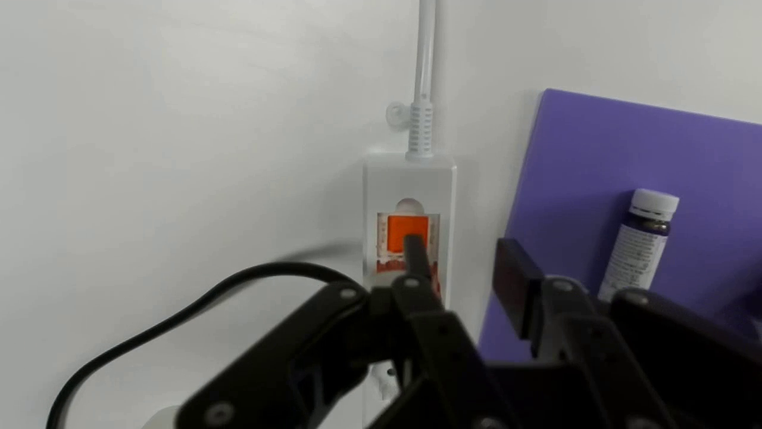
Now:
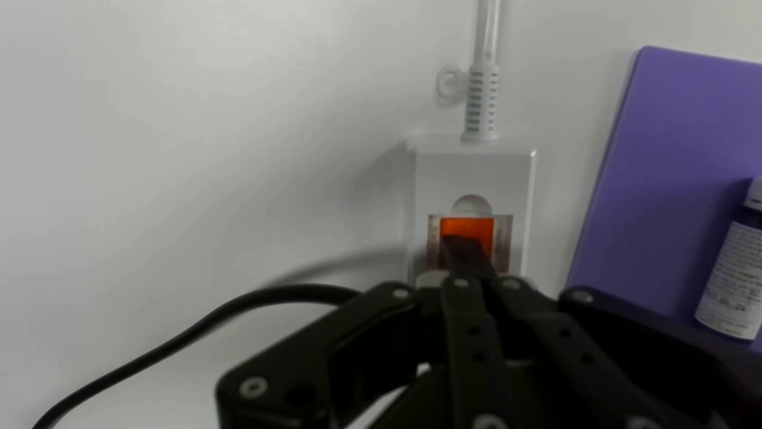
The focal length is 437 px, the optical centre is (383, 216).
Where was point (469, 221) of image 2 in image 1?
[409, 218]
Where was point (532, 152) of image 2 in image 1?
[453, 167]
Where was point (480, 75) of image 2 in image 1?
[417, 110]
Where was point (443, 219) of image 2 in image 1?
[389, 216]
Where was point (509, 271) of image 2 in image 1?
[439, 258]
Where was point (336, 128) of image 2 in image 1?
[312, 146]
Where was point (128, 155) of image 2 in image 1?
[149, 164]
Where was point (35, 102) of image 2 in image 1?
[78, 122]
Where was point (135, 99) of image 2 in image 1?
[156, 122]
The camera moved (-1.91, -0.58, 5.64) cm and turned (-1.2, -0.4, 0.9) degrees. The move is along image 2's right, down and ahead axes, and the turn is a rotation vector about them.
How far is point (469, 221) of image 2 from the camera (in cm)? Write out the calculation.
Same point in image 1: (409, 218)
Lens distortion: small
With the camera's turn undone = (409, 218) rotated by (1.2, 0.4, -0.9) degrees = (412, 208)
Disparity in x = 412 - 469 = -57 px
Pixels from centre = 412 - 383 = 29 px
Depth = (focal length * move right - pixels from centre * move ahead) / disparity = (437 * (-1.91) - 29 * 5.64) / (-57) = (-834.67 - 163.56) / (-57) = -998.23 / (-57) = 17.5 cm
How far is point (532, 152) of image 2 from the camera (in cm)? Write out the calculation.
Same point in image 1: (453, 167)
Lens distortion: small
With the camera's turn undone = (453, 167) rotated by (1.2, 0.4, -0.9) degrees = (455, 157)
Disparity in x = 455 - 532 = -77 px
Pixels from centre = 455 - 383 = 72 px
Depth = (focal length * move right - pixels from centre * move ahead) / disparity = (437 * (-1.91) - 72 * 5.64) / (-77) = (-834.67 - 406.08) / (-77) = -1240.75 / (-77) = 16.1 cm
